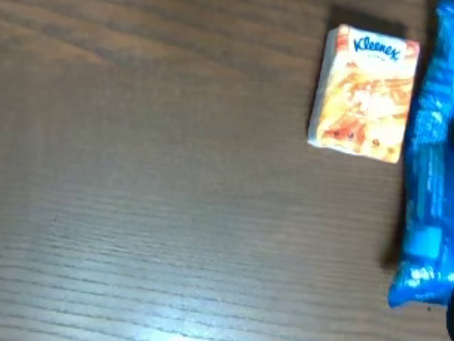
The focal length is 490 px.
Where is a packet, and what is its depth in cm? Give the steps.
Position in the image: (369, 61)
Opposite edges: (352, 154), (376, 33)
Size in pixels = √((376 - 352)² + (154 - 33)²) = 123 px
True size ≈ 7.2 cm
Distance from the camera = focal length · true size / size in pixels = 490 · 7.2 / 123 = 28.7 cm
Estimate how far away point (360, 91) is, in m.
0.282
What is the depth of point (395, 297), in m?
0.299
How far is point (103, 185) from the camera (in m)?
0.300
